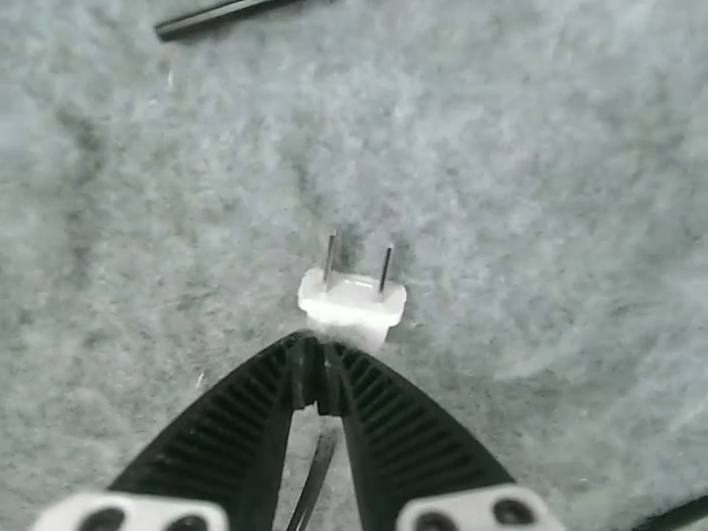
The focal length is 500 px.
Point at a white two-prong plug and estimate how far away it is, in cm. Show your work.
Position in the image: (355, 309)
Endpoints: (309, 271), (403, 309)
Apparent size = sqrt((403 - 309)^2 + (309 - 271)^2) = 101 px
True size ≈ 2.5 cm
Depth = focal length * true size / apparent size = 500 * 2.5 / 101 = 12.4 cm
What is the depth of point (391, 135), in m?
0.106
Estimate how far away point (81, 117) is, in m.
0.106
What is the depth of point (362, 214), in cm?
11.5
